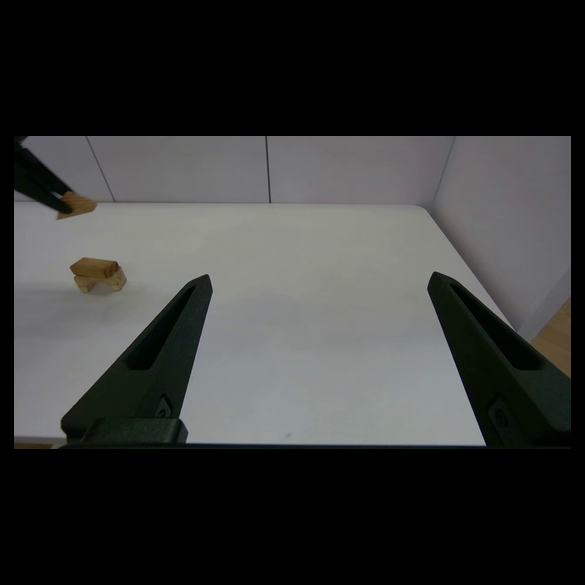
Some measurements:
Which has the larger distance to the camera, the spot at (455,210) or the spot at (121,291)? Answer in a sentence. Of the spot at (455,210) and the spot at (121,291), the one with the larger depth is the spot at (455,210).
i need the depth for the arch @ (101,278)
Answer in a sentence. The distance between the lens and the arch @ (101,278) is 41.4 cm.
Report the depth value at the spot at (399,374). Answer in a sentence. The range from the camera to the spot at (399,374) is 31.9 cm.
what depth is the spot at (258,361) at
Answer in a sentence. Relative to the camera, the spot at (258,361) sits at a depth of 33.5 cm.
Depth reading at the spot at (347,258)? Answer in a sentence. The spot at (347,258) appears at a camera distance of 50.0 cm.
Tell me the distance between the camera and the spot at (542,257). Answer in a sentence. The photo places the spot at (542,257) at a depth of 36.9 cm.
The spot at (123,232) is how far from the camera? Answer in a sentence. The estimated depth of the spot at (123,232) from the camera is 57.9 cm.
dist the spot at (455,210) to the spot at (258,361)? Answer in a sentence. The distance separating the spot at (455,210) and the spot at (258,361) is roughly 51.7 cm.
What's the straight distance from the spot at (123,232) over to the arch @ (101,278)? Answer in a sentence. Going straight from the spot at (123,232) to the arch @ (101,278) covers 20.7 cm.
